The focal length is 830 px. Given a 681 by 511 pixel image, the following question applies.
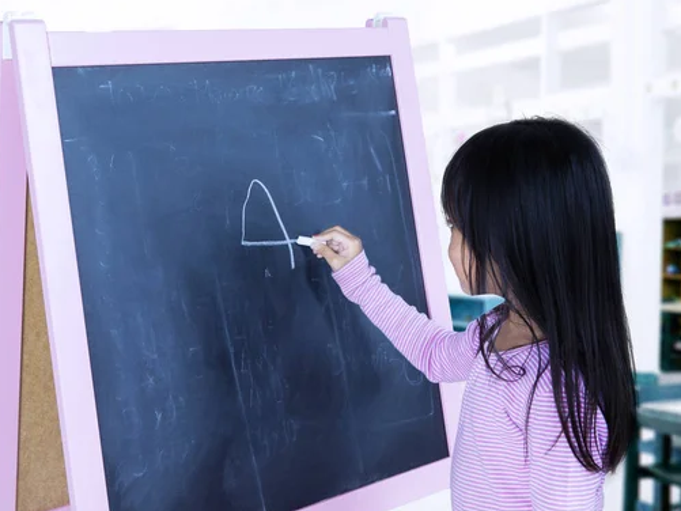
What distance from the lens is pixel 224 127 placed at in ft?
4.30

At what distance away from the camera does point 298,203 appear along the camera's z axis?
1402mm

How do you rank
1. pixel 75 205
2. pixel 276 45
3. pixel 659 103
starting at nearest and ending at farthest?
pixel 75 205
pixel 276 45
pixel 659 103

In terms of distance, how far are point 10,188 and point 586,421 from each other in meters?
0.89

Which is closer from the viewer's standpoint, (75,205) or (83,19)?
(75,205)

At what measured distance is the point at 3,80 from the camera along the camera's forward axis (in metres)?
1.12

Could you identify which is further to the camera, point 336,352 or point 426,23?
point 426,23

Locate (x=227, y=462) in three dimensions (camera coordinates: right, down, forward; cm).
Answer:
(-17, 32, 127)

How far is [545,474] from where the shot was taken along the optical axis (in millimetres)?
1179

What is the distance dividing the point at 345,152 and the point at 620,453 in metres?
0.68

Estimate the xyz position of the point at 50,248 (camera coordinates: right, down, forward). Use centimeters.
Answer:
(-37, -1, 107)

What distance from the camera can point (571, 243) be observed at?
122 centimetres

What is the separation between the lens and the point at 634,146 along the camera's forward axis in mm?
6065

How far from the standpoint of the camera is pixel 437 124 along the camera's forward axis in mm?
8058

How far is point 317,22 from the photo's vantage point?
7.46 meters

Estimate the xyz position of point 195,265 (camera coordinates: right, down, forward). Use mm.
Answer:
(-219, 15, 1251)

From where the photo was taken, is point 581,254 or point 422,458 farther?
point 422,458

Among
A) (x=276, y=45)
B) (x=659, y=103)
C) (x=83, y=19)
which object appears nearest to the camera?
(x=276, y=45)

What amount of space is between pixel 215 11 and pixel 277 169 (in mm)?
6571

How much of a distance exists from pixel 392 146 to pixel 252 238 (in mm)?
379

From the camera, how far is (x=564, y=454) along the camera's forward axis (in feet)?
3.86

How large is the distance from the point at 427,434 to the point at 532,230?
1.74ft

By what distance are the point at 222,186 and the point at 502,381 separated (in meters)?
0.53
